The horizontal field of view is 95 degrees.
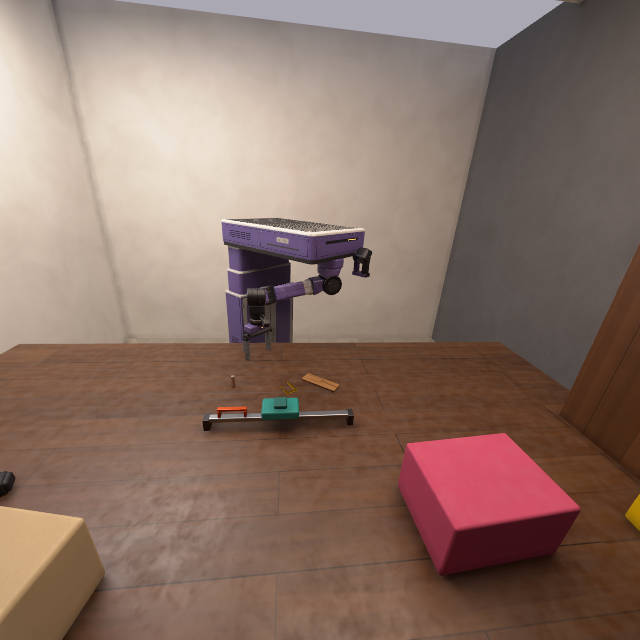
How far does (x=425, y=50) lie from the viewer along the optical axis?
252.5 centimetres

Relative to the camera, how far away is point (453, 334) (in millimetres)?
3204

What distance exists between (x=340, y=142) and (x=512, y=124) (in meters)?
1.42

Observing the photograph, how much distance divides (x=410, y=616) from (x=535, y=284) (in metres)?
2.25

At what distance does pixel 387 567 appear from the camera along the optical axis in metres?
0.72

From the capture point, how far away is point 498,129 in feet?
8.34

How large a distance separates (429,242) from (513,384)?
2.08 metres

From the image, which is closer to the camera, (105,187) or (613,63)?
(613,63)

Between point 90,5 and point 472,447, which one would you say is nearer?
point 472,447

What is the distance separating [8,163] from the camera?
6.037 feet

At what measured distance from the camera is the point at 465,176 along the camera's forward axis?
2.97m

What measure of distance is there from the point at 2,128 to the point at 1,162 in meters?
0.21

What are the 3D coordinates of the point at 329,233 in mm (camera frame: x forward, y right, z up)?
(1462, 48, 433)

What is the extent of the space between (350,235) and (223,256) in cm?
184.5

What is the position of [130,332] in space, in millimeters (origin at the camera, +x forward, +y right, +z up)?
(3238, -2101, -139)

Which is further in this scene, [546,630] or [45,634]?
[546,630]

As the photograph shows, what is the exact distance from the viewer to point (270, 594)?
0.66 metres

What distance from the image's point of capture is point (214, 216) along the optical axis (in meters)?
2.87

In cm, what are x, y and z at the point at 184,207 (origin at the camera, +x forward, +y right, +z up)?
(280.5, -130.1, 108.0)

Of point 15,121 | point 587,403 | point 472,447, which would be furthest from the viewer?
point 15,121

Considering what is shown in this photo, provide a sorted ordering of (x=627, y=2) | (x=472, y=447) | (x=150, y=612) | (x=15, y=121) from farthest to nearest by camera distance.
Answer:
(x=15, y=121), (x=627, y=2), (x=472, y=447), (x=150, y=612)

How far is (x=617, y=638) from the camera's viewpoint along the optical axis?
624mm

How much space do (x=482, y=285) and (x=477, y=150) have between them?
1.31m
